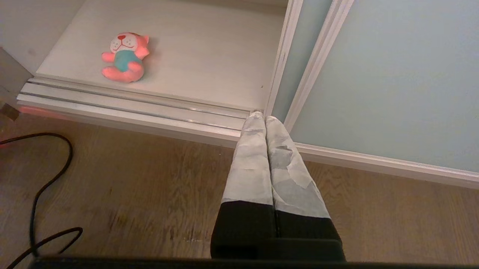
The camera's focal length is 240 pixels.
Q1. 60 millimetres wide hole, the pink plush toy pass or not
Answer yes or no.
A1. no

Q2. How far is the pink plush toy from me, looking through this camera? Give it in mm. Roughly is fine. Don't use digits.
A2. six hundred ninety-eight millimetres

